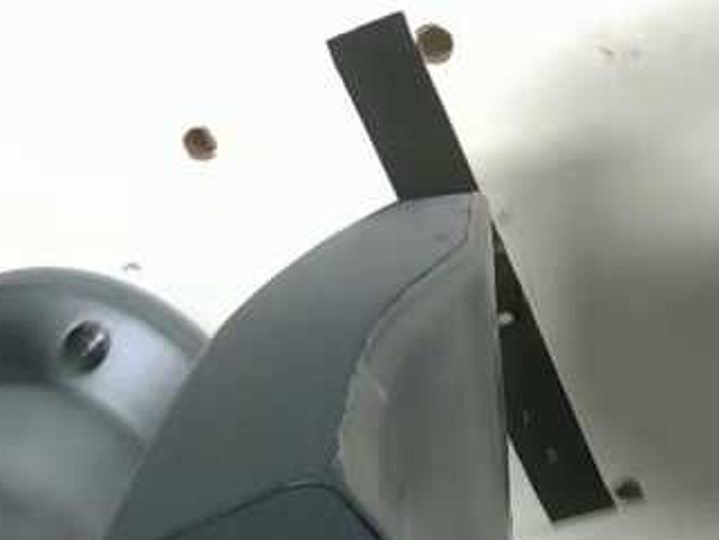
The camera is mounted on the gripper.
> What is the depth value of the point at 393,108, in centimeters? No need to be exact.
The camera is 21 centimeters from the point at 393,108.
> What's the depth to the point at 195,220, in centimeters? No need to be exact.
Close to 23 centimeters.
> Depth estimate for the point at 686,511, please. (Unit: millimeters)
Around 240 millimeters.
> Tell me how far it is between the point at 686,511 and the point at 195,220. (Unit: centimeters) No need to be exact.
It's about 16 centimeters.
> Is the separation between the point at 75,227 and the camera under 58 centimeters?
yes
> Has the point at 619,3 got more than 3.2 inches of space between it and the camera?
yes
